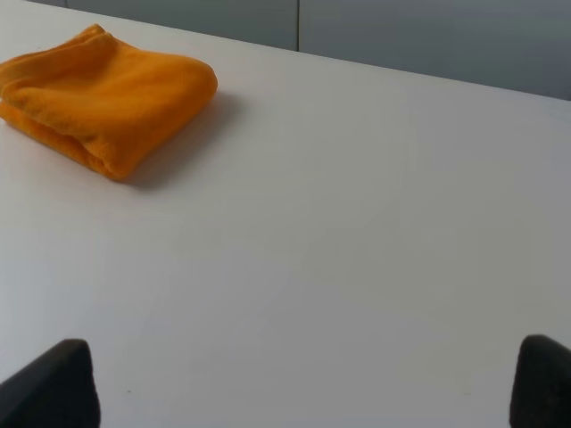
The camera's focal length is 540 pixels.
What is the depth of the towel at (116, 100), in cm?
51.8
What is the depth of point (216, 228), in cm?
45.4
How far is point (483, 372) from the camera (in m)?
0.383
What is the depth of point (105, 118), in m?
0.471
